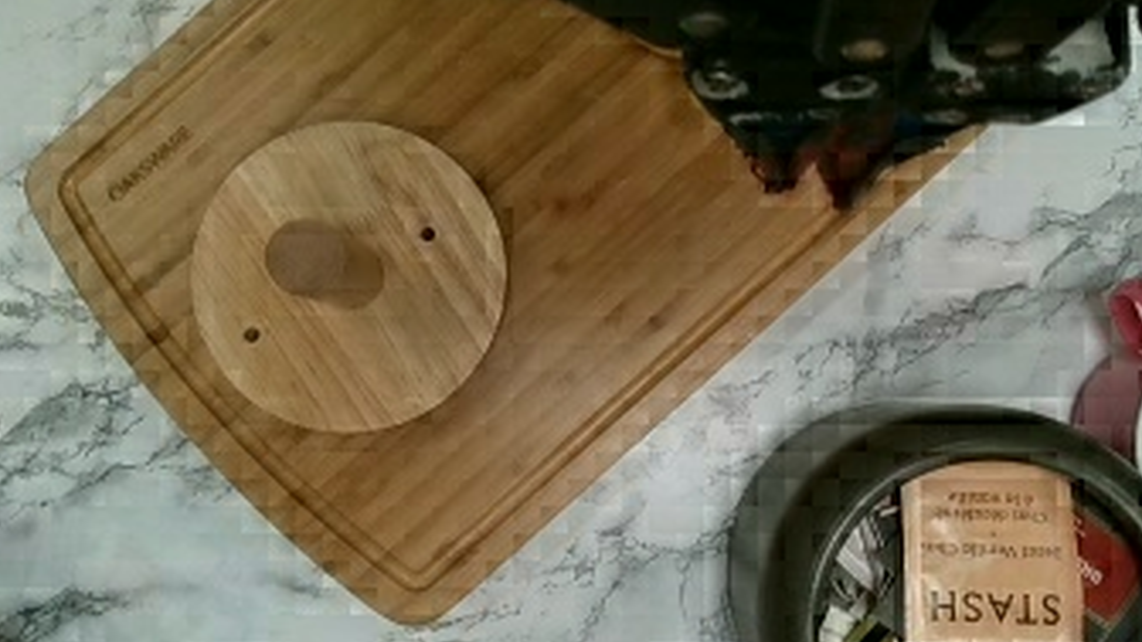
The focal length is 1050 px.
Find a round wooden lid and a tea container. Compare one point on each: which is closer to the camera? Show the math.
Round wooden lid: at (348, 273), depth ≈ 41.9 cm
Tea container: at (977, 602), depth ≈ 37.8 cm
Comparison: 37.8 < 41.9
Closer: tea container
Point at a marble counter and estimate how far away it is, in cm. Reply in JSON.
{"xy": [110, 524], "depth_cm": 51.5}
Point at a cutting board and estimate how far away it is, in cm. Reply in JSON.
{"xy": [603, 219], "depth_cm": 50.0}
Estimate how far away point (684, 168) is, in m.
0.501
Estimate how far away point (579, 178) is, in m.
0.501
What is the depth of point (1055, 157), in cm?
52.2
